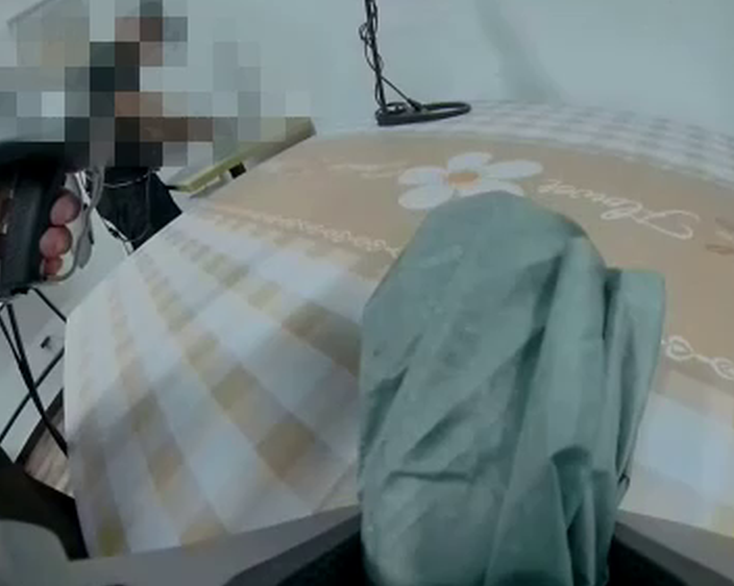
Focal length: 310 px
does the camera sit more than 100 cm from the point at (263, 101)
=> yes
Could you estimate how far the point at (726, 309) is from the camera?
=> ~11.4 cm
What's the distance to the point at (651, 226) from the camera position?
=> ~19.4 cm
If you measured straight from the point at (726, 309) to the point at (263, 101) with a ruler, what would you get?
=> ~199.5 cm
